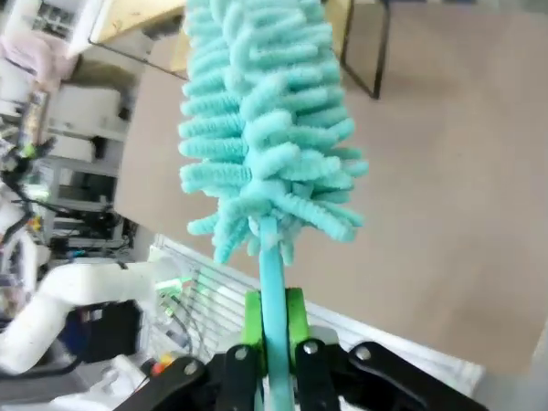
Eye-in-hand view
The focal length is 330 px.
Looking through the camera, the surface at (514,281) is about 40.2 cm away.
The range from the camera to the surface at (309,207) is 11.9 cm.
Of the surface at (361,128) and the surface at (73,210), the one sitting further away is the surface at (73,210).
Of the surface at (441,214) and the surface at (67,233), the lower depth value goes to the surface at (441,214).
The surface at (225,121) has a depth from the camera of 12.6 cm.
